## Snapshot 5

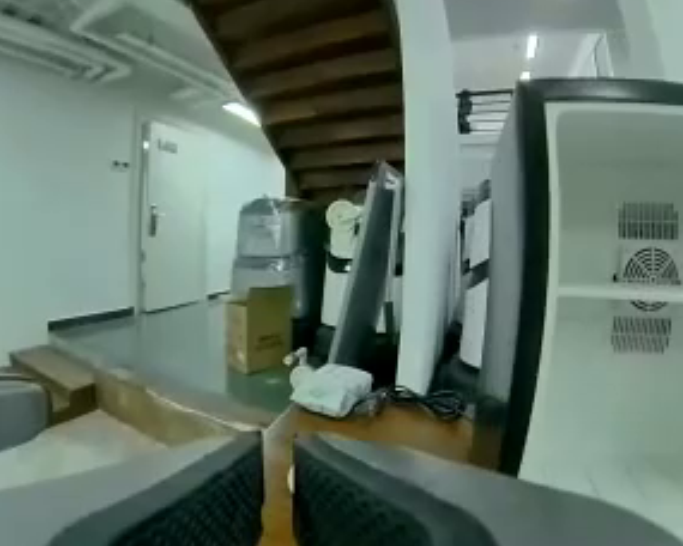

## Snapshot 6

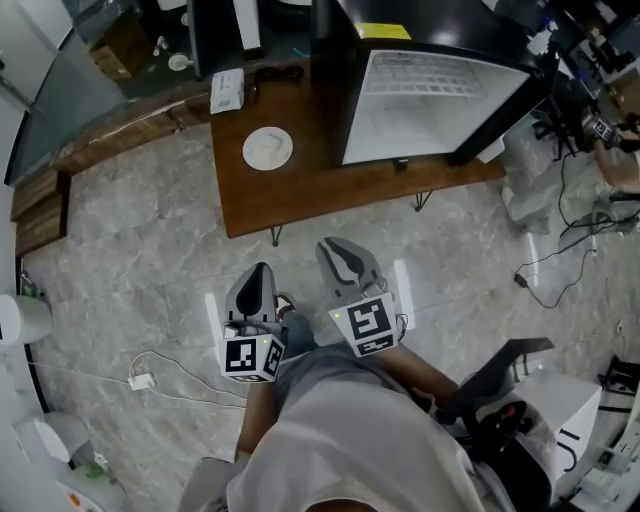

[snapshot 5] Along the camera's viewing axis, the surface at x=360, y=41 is 3.30m out.
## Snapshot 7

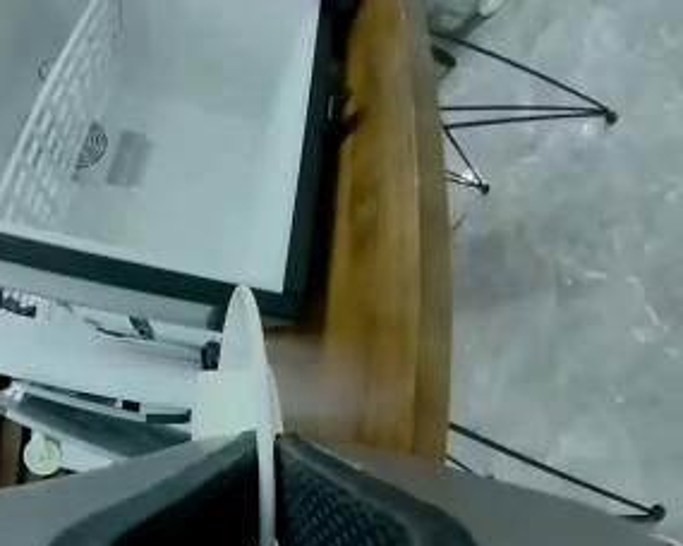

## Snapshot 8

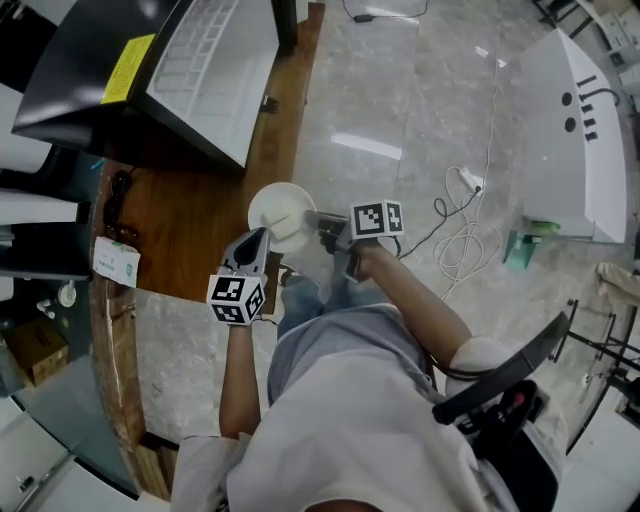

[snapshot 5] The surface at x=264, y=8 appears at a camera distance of 3.11m.
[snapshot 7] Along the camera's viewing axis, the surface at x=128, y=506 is 0.06m out.
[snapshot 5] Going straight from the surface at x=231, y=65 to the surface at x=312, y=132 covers 1.31m.
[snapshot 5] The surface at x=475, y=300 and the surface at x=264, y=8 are 3.36m apart.
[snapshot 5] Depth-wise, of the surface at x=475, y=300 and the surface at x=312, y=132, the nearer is the surface at x=475, y=300.
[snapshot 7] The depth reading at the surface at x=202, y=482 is 0.08m.
